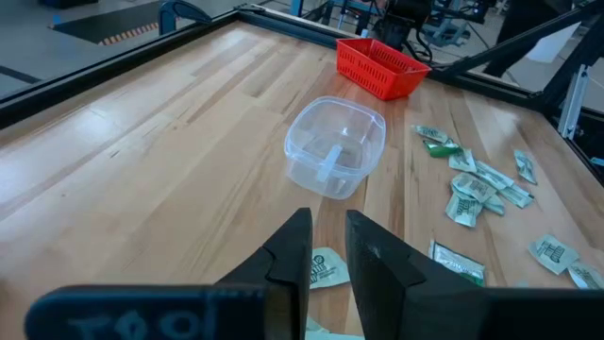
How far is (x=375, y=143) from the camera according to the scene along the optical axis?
368 mm

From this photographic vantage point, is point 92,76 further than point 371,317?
Yes

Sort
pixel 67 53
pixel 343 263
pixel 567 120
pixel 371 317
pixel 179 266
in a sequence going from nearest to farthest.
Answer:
pixel 371 317
pixel 179 266
pixel 343 263
pixel 567 120
pixel 67 53

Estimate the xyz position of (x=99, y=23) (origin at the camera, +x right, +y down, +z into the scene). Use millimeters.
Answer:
(-1705, -1244, 2515)

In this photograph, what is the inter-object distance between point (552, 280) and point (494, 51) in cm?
53.9

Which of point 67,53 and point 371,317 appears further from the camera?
point 67,53

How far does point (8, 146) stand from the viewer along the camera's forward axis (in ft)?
0.94

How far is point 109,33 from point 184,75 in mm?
2561

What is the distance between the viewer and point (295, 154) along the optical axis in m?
0.30

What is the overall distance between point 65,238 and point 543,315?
28.9 centimetres

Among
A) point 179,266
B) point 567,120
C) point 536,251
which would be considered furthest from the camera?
point 567,120

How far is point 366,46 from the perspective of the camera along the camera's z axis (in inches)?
24.50

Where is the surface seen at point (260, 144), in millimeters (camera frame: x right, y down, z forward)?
(-53, -35, 371)

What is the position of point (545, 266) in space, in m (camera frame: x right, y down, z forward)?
(0.243, 0.095, 0.305)

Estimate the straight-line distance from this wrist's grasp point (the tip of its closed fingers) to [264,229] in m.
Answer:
0.17

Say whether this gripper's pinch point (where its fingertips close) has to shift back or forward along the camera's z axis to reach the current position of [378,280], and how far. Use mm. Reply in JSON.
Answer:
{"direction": "back", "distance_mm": 39}

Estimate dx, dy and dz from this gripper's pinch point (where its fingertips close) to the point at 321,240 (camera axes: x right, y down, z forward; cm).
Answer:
(0.5, 4.2, 16.8)

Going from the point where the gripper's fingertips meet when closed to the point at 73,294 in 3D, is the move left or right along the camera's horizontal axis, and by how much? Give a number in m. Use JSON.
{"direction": "left", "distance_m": 0.037}

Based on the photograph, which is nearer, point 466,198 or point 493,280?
point 493,280

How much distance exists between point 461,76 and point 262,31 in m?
0.46

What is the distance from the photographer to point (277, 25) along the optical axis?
2.361 feet

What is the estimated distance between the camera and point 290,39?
694 mm

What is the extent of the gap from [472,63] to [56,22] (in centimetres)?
301.2

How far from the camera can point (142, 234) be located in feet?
0.81

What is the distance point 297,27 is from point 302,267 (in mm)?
742

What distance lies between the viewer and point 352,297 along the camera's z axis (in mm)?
241

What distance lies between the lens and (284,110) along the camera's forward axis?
0.44m
